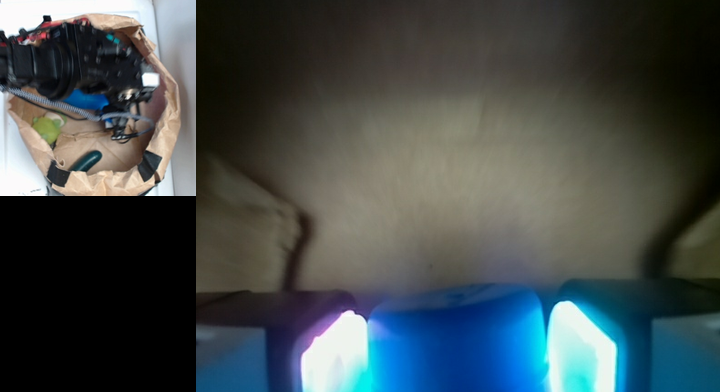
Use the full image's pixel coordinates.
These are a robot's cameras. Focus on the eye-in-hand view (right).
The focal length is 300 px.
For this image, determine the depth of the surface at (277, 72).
8 cm
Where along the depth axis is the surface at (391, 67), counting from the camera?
8 cm
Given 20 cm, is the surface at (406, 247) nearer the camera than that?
yes
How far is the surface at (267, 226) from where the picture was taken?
9 cm
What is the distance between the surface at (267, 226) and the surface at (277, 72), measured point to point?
5 cm
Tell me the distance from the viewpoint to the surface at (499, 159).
9 cm
